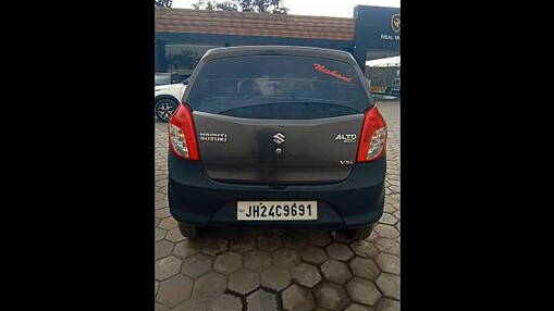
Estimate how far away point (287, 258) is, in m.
2.121
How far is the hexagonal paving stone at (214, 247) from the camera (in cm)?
224.8
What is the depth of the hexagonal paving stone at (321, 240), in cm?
233.8
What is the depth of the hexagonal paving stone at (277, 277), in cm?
193.4
